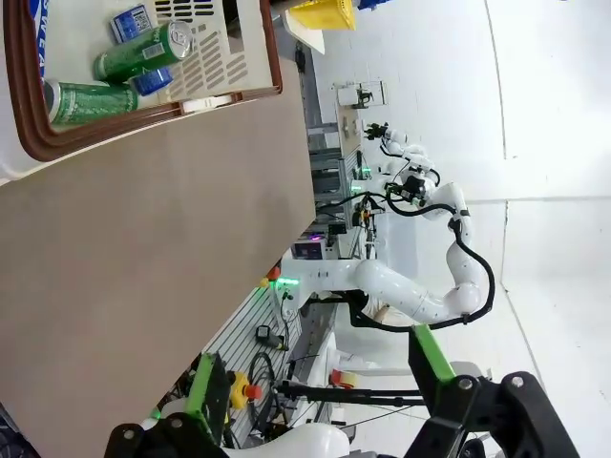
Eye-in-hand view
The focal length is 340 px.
distance from the blue can at (x=153, y=80) to the Shopping basket at (x=29, y=135) (centimeters)? Answer in JSON. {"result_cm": 34.5}
The blue can at (x=153, y=80) further away than the Shopping basket at (x=29, y=135)? Answer in JSON. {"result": true}
Estimate depth: the spot at pixel (x=544, y=303). Give it in centimeters. Answer in JSON. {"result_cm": 371.1}
